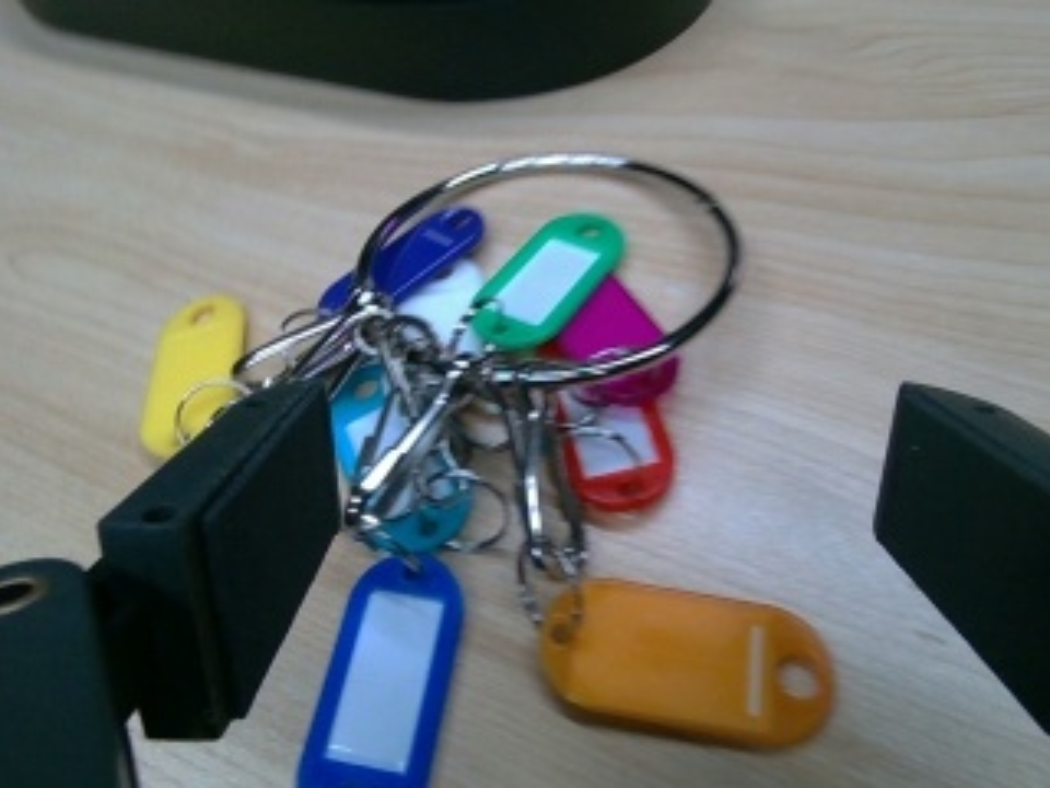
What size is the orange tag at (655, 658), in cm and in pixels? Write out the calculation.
Real size: about 4.7 cm
Edge pixels: (543, 641), (832, 687)
Size in pixels = sqrt((832 - 543)^2 + (687 - 641)^2) = 293 px
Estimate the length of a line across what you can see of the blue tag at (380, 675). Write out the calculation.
Real size: about 2.1 cm
Edge pixels: (332, 665), (447, 690)
Size in pixels = sqrt((447 - 332)^2 + (690 - 665)^2) = 118 px
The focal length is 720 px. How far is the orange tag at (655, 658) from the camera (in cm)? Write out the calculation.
Depth = focal length * real size / size in pixels = 720 * 4.7 / 293 = 11.5 cm
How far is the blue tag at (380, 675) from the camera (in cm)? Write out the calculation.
Depth = focal length * real size / size in pixels = 720 * 2.1 / 118 = 12.8 cm
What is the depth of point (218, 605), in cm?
6.6
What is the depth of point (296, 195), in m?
0.199
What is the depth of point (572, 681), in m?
0.116
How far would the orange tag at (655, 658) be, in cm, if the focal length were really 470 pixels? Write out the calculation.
Depth = focal length * real size / size in pixels = 470 * 4.7 / 293 = 7.5 cm
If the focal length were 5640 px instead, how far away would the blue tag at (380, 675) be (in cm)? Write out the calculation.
Depth = focal length * real size / size in pixels = 5640 * 2.1 / 118 = 100.4 cm
